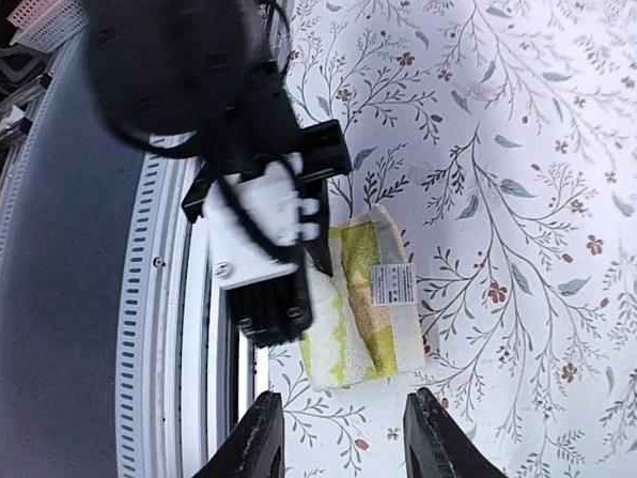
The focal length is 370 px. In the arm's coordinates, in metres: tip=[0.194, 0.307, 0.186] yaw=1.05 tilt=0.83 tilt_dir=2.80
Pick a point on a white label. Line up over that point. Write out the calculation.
White label: pixel (393, 280)
Spot straight below the gripper: (388, 372)
Offset right in the image ~ 0.006 m
Offset up in the image ~ 0.067 m
Image right, in the arm's axes = (cos(yaw), sin(yaw)) = (cos(1.05), sin(1.05)) = (0.498, 0.867)
Image up, in the arm's axes = (-sin(yaw), cos(yaw)) = (-0.867, 0.498)
Move = offset right * image right + offset up * image up = 0.006 * (0.498, 0.867) + 0.067 * (-0.867, 0.498) = (-0.055, 0.039) m
Target = tip + move = (0.194, 0.307) + (-0.055, 0.039) = (0.139, 0.346) m
Distance to move = sqrt((-0.055)**2 + 0.039**2) = 0.067 m
Lined up to begin with (within 0.02 m)? 0.067 >= 0.02, so no
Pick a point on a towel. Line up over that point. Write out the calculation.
Towel: pixel (357, 341)
Spot straight below the gripper: (388, 372)
Offset right in the image ~ -0.019 m
Offset up in the image ~ 0.023 m
Image right, in the arm's axes = (cos(yaw), sin(yaw)) = (cos(1.05), sin(1.05)) = (0.498, 0.867)
Image up, in the arm's axes = (-sin(yaw), cos(yaw)) = (-0.867, 0.498)
Move = offset right * image right + offset up * image up = -0.019 * (0.498, 0.867) + 0.023 * (-0.867, 0.498) = (-0.029, -0.005) m
Target = tip + move = (0.194, 0.307) + (-0.029, -0.005) = (0.165, 0.302) m
Distance to move = sqrt((-0.029)**2 + (-0.005)**2) = 0.029 m
Lined up to begin with (within 0.02 m)? 0.029 >= 0.02, so no
